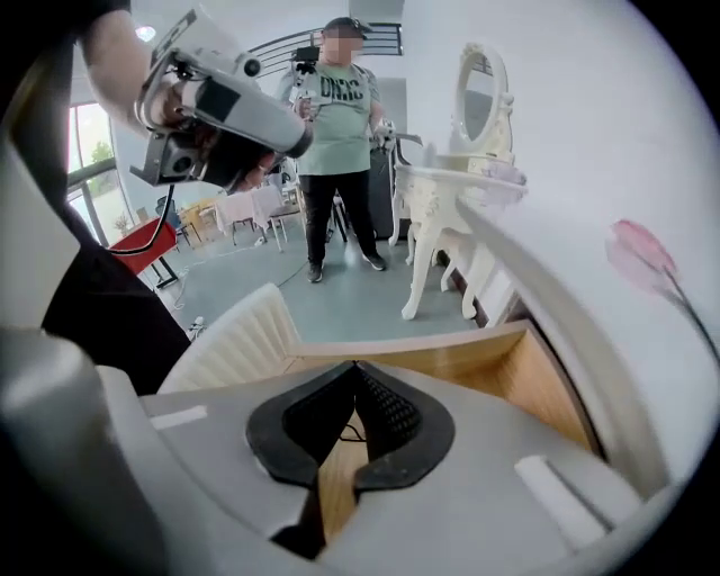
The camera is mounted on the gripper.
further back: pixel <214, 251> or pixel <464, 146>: Pixel <214, 251>
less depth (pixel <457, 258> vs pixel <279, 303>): Pixel <279, 303>
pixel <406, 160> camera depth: 1366 mm
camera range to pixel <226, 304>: 1183 mm
